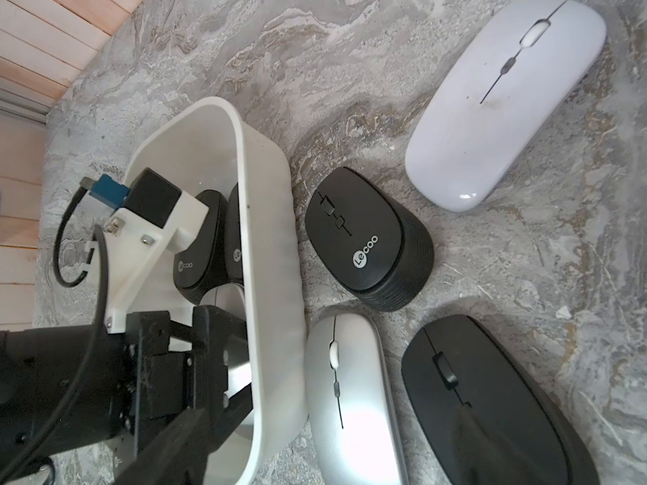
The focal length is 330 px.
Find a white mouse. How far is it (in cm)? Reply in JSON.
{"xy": [532, 52], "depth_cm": 16.3}
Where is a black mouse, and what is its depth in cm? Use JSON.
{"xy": [370, 239], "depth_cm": 19.4}
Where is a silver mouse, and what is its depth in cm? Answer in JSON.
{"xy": [353, 422], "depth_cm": 19.4}
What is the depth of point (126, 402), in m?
0.17
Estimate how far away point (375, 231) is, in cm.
19.3
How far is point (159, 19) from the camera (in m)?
0.44
